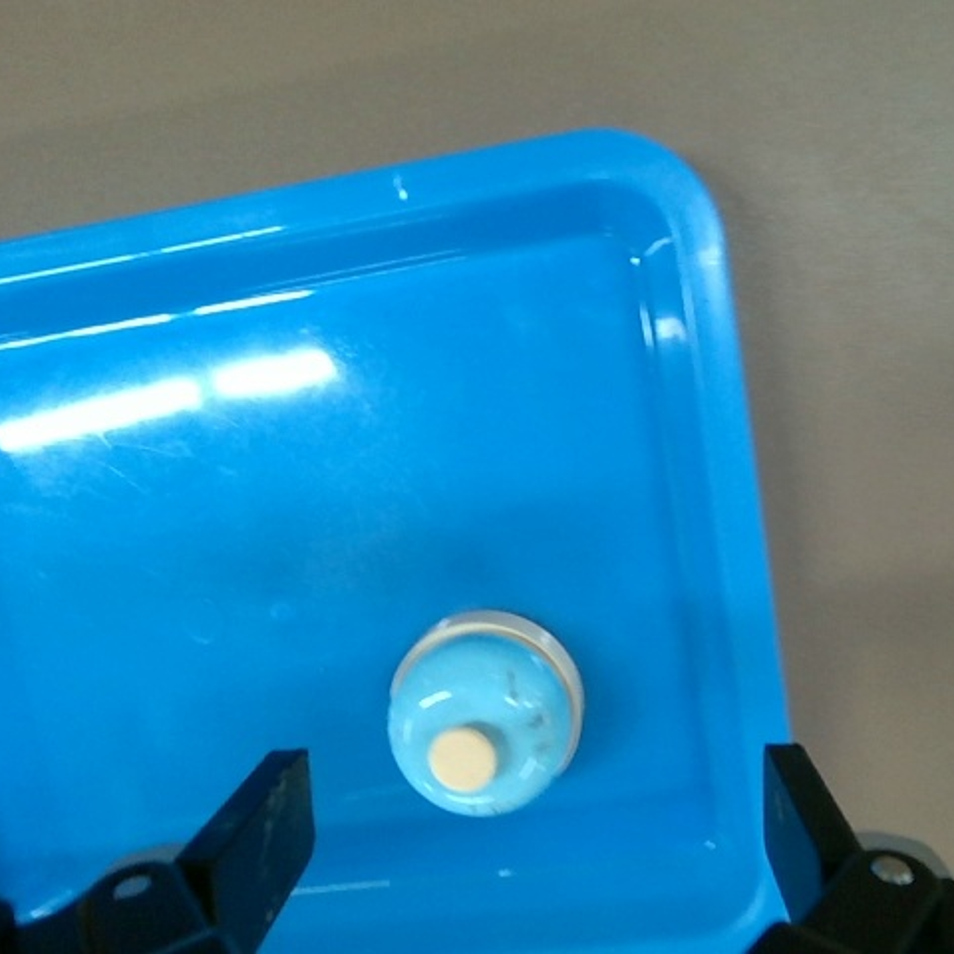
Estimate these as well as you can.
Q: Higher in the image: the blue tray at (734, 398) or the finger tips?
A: The blue tray at (734, 398)
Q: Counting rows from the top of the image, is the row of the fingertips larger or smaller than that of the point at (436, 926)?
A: Smaller
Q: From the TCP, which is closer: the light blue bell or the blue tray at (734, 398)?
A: The light blue bell
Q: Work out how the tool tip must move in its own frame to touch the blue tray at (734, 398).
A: Right: 0.053 m, up: 0.076 m, forward: 0.063 m
